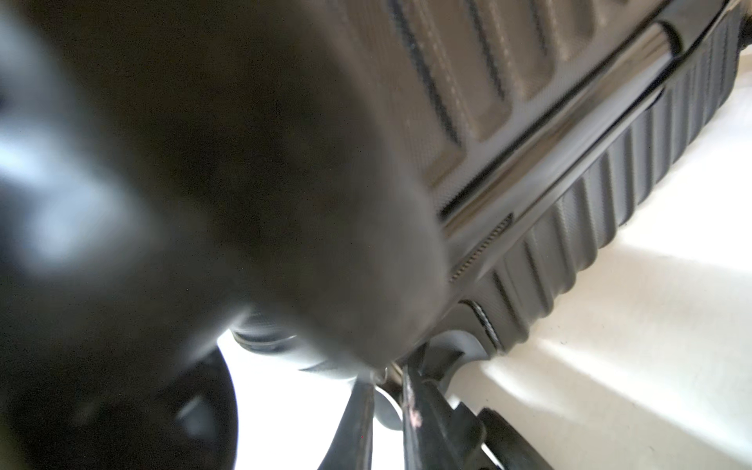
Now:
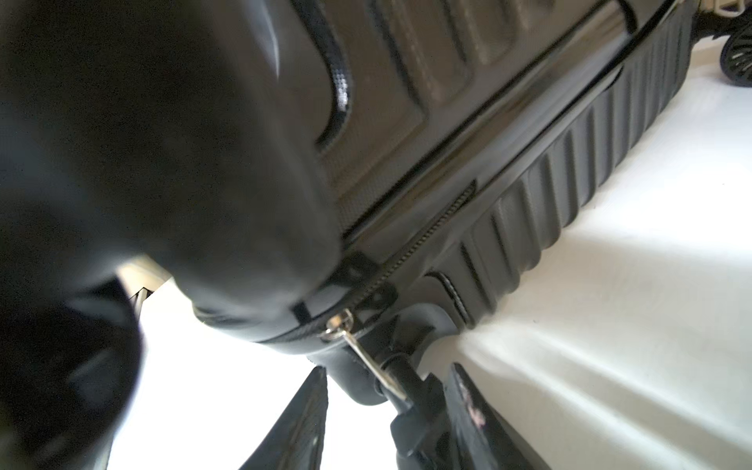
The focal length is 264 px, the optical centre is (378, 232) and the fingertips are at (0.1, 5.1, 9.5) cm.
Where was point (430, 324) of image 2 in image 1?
[459, 349]
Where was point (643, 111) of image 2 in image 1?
[686, 126]
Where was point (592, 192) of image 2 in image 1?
[630, 211]
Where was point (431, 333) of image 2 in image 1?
[460, 358]
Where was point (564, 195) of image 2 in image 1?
[601, 216]
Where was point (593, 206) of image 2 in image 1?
[631, 225]
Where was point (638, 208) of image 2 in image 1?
[680, 226]
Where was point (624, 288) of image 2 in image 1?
[660, 310]
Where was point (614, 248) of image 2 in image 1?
[652, 267]
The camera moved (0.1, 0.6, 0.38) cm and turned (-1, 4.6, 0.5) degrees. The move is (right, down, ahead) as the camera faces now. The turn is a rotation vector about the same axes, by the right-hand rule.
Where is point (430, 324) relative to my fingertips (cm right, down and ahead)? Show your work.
In image 1: (459, 349)
Lens distortion: small, but non-square pixels can throw off triangulation
Depth by eye ~ 13.6 cm
Right of the camera ~ 2.7 cm
Down from the camera ~ 4.5 cm
Offset = (right, down, depth) - fingertips = (2.7, 4.5, 13.6) - (0.1, 5.1, 9.5) = (2.6, -0.6, 4.1) cm
Between the fingers? no
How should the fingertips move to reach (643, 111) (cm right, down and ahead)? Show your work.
In image 1: (686, 126)
Lens distortion: small, but non-square pixels can throw off triangulation
Depth by eye ~ 16.7 cm
Right of the camera ~ 16.9 cm
Down from the camera ~ -7.1 cm
Offset = (right, down, depth) - fingertips = (16.9, -7.1, 16.7) - (0.1, 5.1, 9.5) = (16.8, -12.2, 7.2) cm
Between the fingers? no
